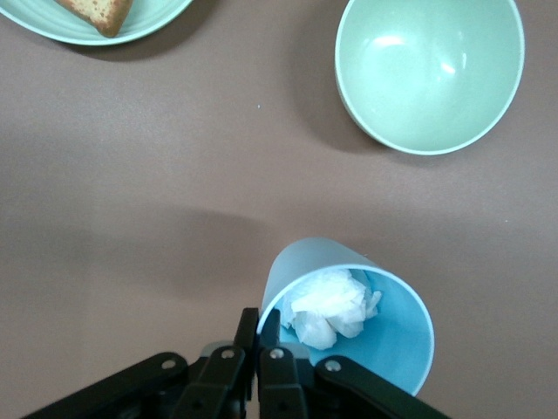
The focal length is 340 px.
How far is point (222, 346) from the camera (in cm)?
12.2
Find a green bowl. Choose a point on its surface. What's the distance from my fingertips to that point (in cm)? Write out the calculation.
Where the fingertips would meet: at (260, 341), depth ~ 16.4 cm
Green bowl: at (429, 73), depth ~ 27.6 cm
Forward = object depth - fingertip depth = 27.6 - 16.4 = 11.2 cm
Right of the fingertips ~ 13.2 cm
Down from the fingertips ~ -17.7 cm
Total distance = sqrt(forward**2 + right**2 + down**2) = sqrt(11.2**2 + 13.2**2 + (-17.7)**2) = 24.8 cm
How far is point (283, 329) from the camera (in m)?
0.192
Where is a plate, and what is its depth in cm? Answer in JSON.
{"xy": [146, 23], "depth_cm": 25.9}
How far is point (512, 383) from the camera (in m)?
0.329
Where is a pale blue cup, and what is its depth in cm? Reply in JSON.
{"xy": [397, 336], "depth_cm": 16.2}
